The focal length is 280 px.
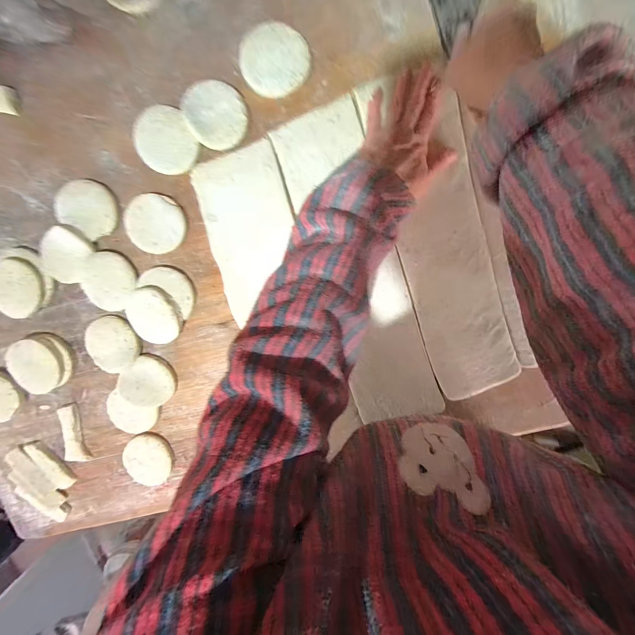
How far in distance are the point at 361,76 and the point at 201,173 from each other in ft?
0.742

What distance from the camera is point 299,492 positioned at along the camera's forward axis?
0.163 metres

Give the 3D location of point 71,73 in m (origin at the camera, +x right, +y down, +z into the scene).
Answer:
(-0.302, -0.300, 0.342)

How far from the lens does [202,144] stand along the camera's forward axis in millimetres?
345

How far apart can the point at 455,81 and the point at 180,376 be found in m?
0.477

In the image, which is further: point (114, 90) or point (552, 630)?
point (114, 90)

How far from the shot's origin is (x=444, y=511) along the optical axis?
0.189m

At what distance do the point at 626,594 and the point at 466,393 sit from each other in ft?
0.867

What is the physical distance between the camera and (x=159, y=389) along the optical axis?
409 mm

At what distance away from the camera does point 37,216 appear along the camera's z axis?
0.374 metres

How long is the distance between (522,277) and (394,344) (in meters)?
0.185

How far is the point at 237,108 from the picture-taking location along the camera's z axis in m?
0.336

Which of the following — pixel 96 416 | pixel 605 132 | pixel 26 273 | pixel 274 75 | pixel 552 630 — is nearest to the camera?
pixel 552 630

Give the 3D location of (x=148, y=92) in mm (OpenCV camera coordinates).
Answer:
(-211, -281, 347)

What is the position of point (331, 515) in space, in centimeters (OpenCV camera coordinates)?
(0.8, 11.5, 16.3)

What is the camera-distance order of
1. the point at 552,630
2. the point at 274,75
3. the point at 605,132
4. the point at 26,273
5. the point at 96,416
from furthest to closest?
the point at 96,416, the point at 26,273, the point at 274,75, the point at 605,132, the point at 552,630

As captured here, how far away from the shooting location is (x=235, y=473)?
0.149m

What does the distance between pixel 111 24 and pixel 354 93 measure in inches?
11.81

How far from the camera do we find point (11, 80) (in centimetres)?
34.4

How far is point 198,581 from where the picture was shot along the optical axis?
12.1 cm

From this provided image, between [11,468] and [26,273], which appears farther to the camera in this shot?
[11,468]

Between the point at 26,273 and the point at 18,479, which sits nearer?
the point at 26,273

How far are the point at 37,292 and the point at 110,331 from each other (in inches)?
4.26
